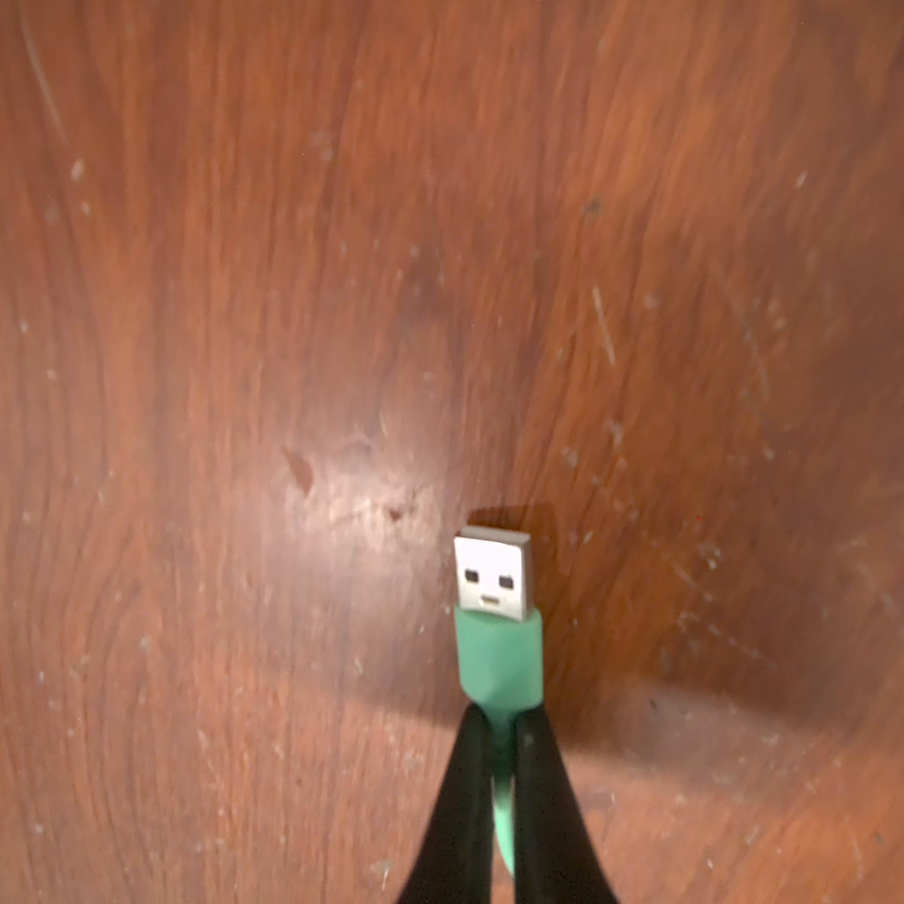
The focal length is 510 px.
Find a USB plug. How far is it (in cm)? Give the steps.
Position in the image: (494, 554)
Endpoints: (491, 528), (495, 613)
Size in the image = sqrt((495 - 491)^2 + (613 - 528)^2) = 85 px
Actual size ≈ 1.4 cm
Depth = focal length * actual size / size in the image = 510 * 1.4 / 85 = 8.4 cm
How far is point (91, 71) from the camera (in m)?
0.075
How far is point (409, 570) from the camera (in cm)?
9.1
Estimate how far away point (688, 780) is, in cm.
9.5
